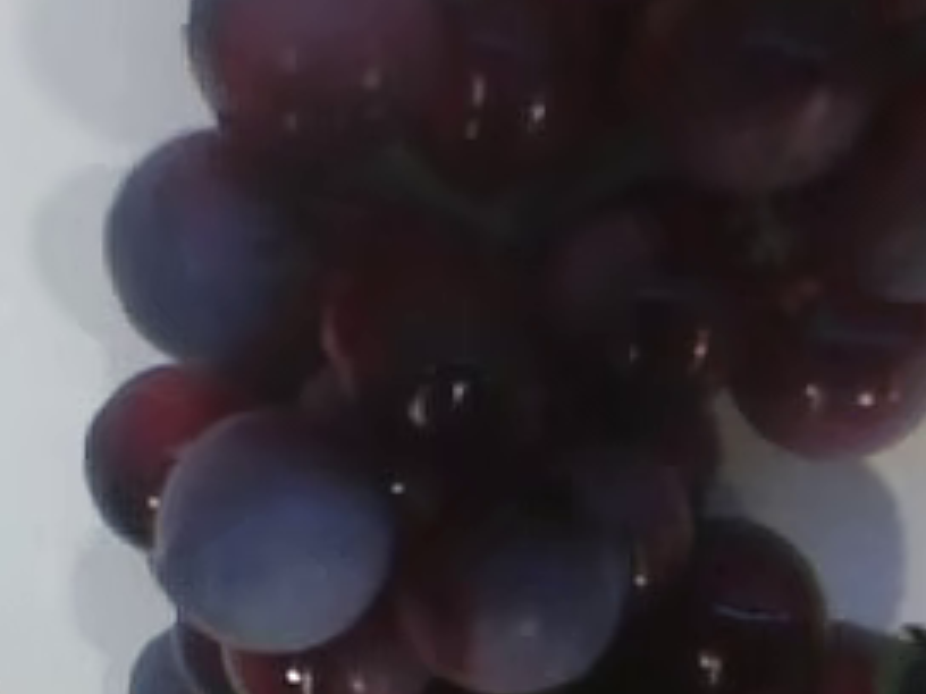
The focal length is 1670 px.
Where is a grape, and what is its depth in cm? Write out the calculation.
Position in the image: (277, 532)
Edges: (186, 453), (354, 621)
Size in pixels = √((354 - 186)² + (621 - 453)²) = 238 px
True size ≈ 1.8 cm
Depth = focal length × true size / size in pixels = 1670 × 1.8 / 238 = 12.6 cm
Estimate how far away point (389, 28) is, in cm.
11.5
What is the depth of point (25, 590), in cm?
19.0
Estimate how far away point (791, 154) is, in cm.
11.8
